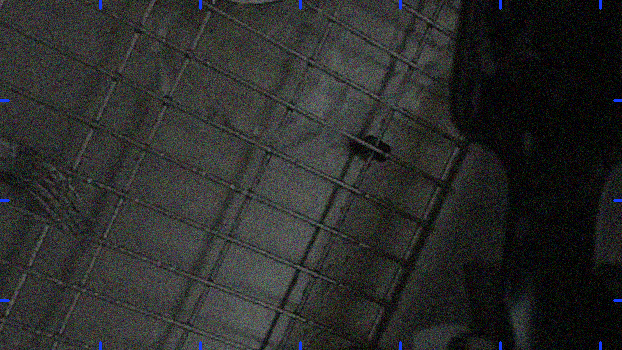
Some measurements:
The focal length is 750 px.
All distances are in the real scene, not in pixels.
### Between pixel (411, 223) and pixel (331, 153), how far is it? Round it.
~7cm

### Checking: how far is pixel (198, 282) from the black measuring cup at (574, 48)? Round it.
~32cm

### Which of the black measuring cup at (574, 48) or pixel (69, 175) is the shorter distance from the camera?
The black measuring cup at (574, 48)

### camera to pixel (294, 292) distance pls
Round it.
~44cm

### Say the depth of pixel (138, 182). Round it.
~42cm

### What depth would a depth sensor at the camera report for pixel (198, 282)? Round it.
~43cm

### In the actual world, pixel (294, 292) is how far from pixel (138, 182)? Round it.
~11cm

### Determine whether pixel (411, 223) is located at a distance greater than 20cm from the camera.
Yes

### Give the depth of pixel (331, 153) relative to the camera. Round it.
~44cm

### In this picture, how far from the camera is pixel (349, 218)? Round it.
~45cm

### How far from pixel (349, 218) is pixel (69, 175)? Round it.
~15cm

